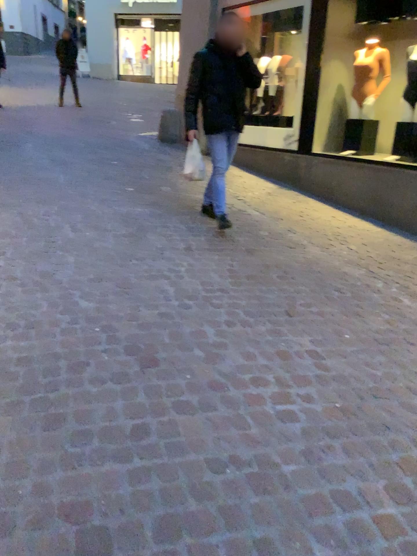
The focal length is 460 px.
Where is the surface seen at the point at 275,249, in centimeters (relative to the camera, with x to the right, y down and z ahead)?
(57, -18, 383)

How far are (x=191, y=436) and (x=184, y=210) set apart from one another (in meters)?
3.02

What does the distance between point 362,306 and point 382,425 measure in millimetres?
1254

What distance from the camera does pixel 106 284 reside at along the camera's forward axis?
2.87 meters

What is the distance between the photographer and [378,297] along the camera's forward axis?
10.6 feet

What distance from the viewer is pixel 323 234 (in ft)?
14.2

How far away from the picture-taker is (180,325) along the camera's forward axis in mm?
2461

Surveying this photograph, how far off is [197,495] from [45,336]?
1173 millimetres

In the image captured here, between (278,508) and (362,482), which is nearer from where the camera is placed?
(278,508)

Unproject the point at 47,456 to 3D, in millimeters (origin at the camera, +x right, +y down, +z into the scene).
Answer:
(-541, 623, 1555)

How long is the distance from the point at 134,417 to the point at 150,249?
1864 mm

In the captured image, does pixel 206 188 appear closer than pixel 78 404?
No

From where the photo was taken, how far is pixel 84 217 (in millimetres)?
4039

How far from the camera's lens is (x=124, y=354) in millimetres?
2154

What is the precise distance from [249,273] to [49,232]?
1.62m

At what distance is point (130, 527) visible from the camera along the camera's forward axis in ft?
4.36

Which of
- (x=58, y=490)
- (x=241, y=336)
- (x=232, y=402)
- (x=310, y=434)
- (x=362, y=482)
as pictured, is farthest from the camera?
(x=241, y=336)

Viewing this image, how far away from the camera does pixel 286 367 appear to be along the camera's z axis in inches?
87.8

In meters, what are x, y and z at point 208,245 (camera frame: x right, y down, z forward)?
(0.01, -0.21, 3.71)

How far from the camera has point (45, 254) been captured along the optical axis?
3246 millimetres

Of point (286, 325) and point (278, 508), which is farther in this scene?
point (286, 325)

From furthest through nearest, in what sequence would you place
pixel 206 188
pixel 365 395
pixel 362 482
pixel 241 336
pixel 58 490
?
pixel 206 188 > pixel 241 336 > pixel 365 395 > pixel 362 482 > pixel 58 490

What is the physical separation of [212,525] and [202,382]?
0.71 meters
